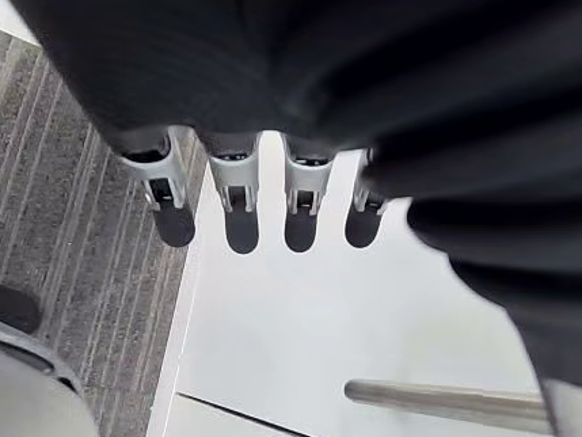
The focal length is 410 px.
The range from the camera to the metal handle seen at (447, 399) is 5.4 inches.
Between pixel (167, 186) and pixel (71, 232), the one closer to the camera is pixel (167, 186).
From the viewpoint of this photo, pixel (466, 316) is 6.1 inches away.
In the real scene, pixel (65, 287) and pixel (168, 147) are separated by 18.9 inches, point to point.
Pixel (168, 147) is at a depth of 4.7 inches.
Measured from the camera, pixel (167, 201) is 5.8 inches away.
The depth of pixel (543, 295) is 2.5 inches.
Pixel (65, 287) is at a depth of 20.5 inches.
